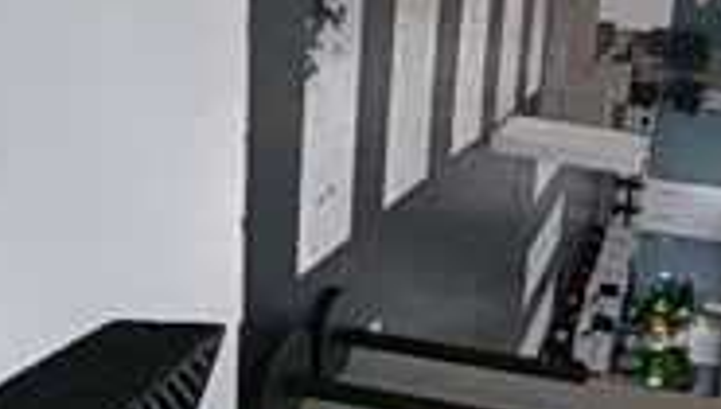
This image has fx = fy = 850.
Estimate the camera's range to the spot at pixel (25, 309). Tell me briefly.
0.49 meters from the camera.
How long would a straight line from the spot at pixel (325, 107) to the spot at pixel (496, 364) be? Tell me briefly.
1.01 meters
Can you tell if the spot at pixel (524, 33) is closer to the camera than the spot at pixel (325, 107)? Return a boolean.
False
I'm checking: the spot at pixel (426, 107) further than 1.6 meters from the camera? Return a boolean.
True
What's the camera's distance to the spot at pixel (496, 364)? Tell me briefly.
That's 2.82 meters.
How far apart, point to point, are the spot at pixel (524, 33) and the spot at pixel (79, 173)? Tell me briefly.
The distance is about 5.22 meters.
